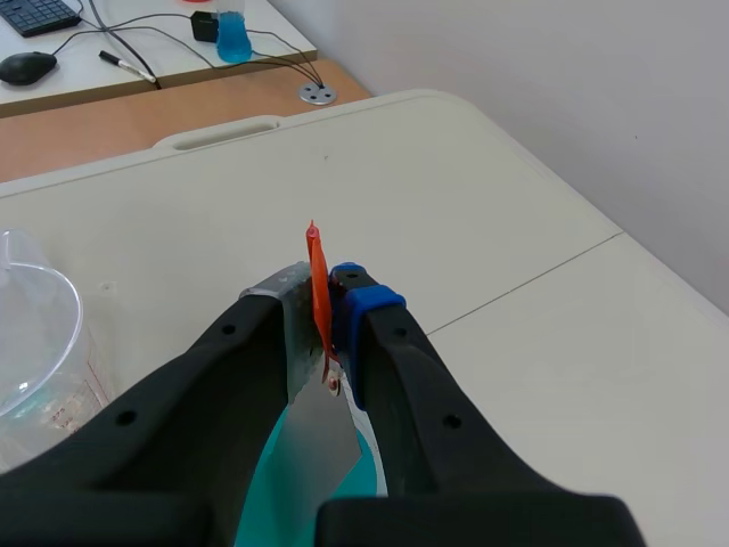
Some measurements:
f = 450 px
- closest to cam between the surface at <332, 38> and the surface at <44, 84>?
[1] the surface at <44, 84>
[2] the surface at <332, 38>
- 1
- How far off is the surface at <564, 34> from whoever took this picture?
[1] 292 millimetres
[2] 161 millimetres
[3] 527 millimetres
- 3
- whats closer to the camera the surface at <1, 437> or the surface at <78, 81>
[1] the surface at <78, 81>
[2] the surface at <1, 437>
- 2
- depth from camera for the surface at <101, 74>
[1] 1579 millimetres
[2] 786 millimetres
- 2
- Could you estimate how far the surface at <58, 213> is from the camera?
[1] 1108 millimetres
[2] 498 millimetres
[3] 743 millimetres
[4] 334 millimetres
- 4
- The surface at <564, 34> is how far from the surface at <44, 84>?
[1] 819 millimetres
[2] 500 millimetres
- 1
